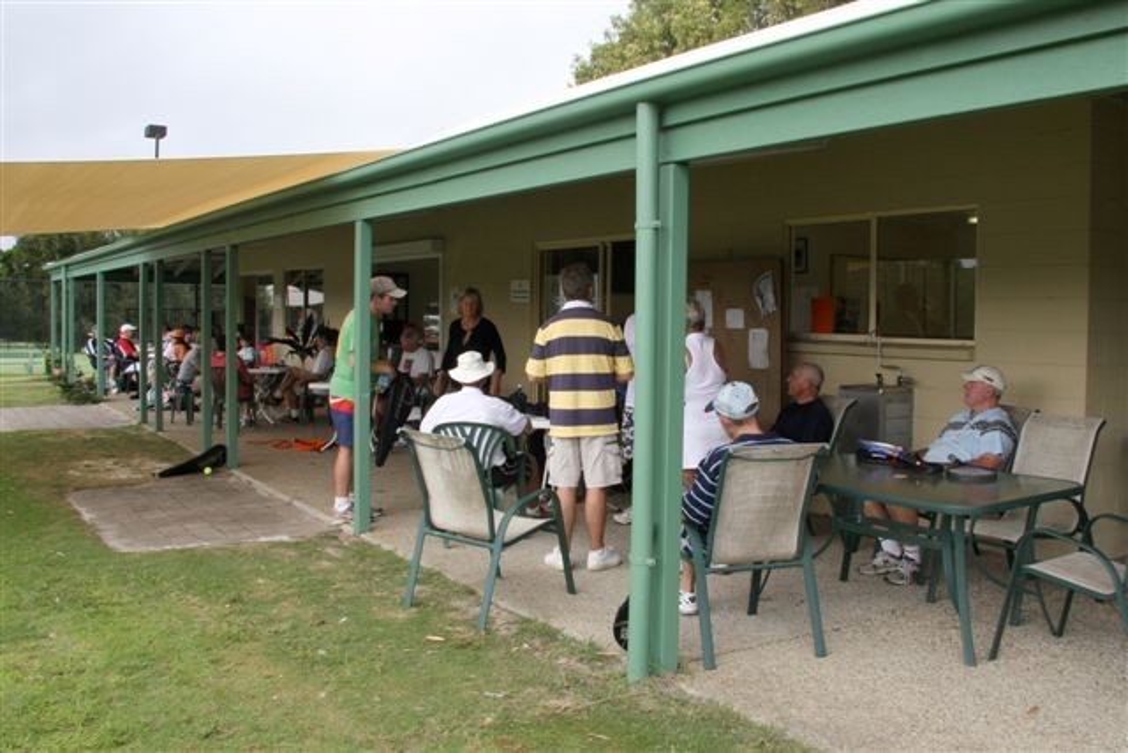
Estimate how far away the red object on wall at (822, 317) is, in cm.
662.1
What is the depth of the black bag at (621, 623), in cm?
394.3
